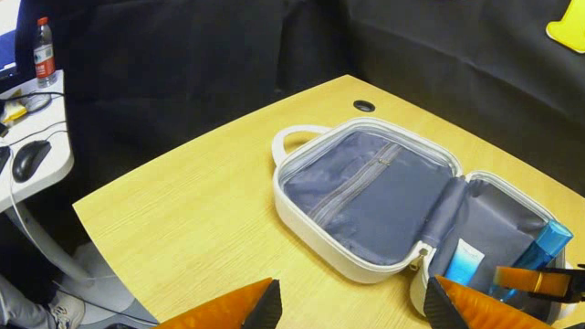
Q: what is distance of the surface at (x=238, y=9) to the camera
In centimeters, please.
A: 68 cm
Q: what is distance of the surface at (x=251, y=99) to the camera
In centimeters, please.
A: 88 cm
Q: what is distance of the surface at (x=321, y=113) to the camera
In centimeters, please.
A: 58 cm
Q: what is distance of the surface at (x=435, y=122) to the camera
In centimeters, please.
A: 61 cm
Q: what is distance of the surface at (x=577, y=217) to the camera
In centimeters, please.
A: 38 cm
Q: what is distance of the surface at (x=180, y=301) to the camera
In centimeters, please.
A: 27 cm
